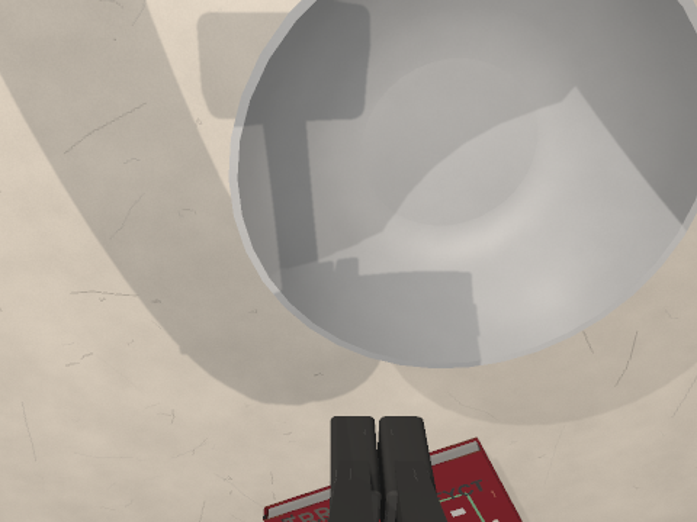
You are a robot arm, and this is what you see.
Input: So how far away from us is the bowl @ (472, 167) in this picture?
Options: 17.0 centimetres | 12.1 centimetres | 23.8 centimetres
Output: 23.8 centimetres
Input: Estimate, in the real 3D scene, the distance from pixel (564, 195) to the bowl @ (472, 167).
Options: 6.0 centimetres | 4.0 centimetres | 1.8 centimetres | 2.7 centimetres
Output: 4.0 centimetres
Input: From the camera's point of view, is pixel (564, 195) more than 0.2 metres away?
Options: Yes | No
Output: Yes
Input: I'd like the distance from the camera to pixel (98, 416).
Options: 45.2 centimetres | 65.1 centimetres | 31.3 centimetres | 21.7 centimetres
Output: 31.3 centimetres
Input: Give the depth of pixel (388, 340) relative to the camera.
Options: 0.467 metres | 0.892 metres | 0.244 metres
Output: 0.244 metres
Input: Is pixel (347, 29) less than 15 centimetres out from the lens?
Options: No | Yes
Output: No
